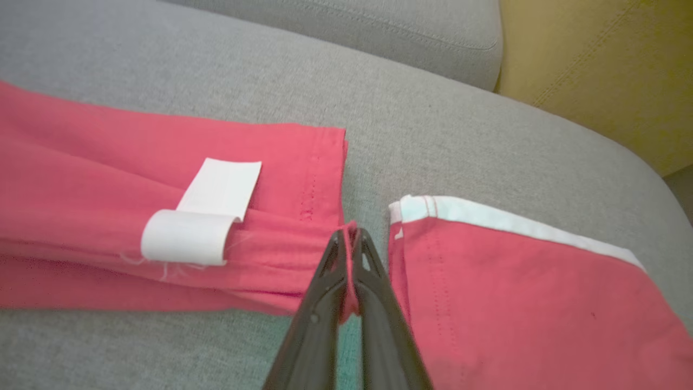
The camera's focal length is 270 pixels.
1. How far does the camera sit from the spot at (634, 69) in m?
0.275
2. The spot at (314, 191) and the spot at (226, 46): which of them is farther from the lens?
spot at (226, 46)
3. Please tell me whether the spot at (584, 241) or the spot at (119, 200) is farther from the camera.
spot at (584, 241)
